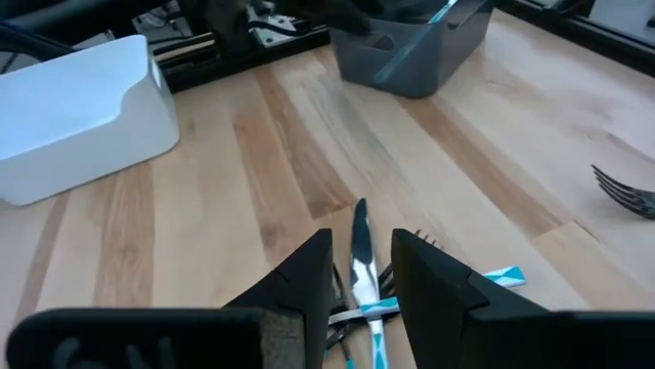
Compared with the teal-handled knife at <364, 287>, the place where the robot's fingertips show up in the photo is higher.
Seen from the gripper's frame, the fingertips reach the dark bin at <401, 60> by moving 2.3 inches to the right, 2.2 inches up and 10.5 inches forward.
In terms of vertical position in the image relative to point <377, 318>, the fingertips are further up.
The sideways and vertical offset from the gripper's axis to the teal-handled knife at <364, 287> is 0.4 inches to the right and 3.3 inches down.
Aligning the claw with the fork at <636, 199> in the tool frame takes 8.1 inches to the right and 1.4 inches down.
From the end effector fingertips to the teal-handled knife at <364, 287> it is 4.8 inches.
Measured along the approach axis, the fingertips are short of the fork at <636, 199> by 4.8 inches.
